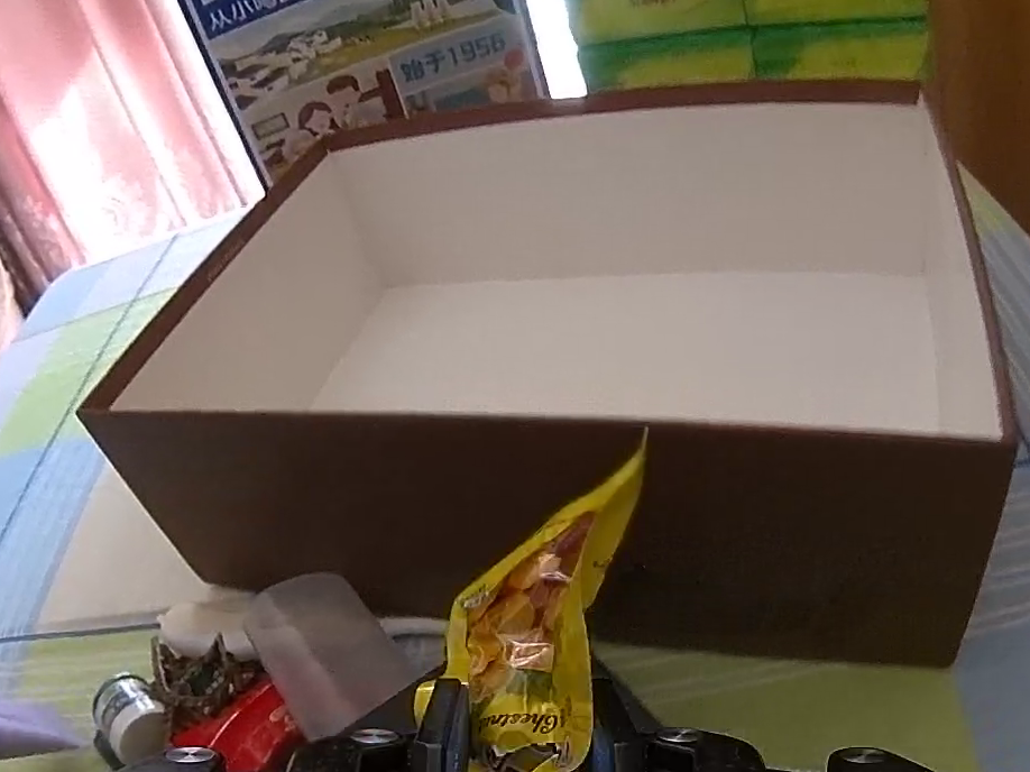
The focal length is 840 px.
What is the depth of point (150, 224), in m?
1.575
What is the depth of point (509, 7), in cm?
52.1
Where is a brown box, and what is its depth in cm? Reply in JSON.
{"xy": [452, 316], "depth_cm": 49.8}
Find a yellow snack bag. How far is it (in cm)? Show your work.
Location: (521, 655)
Edge pixels: (447, 670), (591, 698)
Size in the image = √((591 - 447)² + (698 - 670)²) = 147 px
Physical size ≈ 2.1 cm
Distance from the camera = focal length × physical size / size in the image = 840 × 2.1 / 147 = 12.0 cm
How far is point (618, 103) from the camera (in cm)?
40.1
